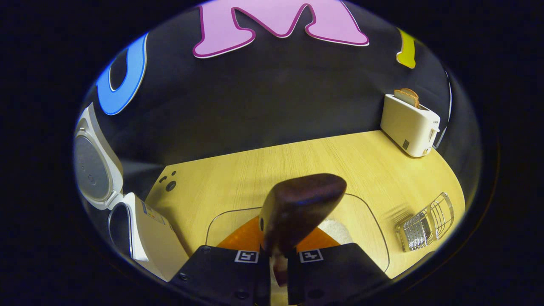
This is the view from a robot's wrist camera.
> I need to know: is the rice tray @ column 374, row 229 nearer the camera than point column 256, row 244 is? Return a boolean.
False
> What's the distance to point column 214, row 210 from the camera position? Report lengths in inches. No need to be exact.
11in
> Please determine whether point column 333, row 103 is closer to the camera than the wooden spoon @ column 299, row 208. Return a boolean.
False
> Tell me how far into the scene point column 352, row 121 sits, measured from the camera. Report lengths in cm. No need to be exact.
36cm
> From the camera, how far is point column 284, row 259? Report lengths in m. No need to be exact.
0.07m
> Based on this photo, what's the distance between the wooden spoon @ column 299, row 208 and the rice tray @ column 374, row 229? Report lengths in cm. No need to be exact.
25cm
